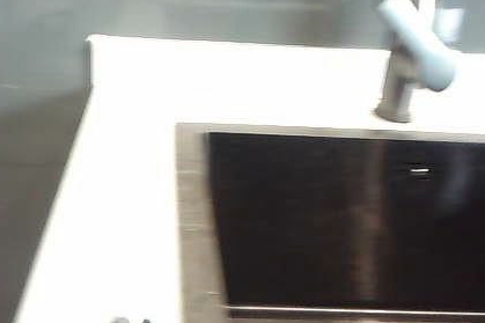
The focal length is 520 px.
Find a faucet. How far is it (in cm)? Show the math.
Location: (420, 61)
Opposite edges: (390, 57), (454, 57)
Apparent size = 454 − 390 = 64 px
Real size ≈ 6.6 cm
Distance from the camera = focal length × real size / apparent size = 520 × 6.6 / 64 = 53.6 cm
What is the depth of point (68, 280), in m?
0.298
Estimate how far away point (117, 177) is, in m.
0.420
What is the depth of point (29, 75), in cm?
63.0
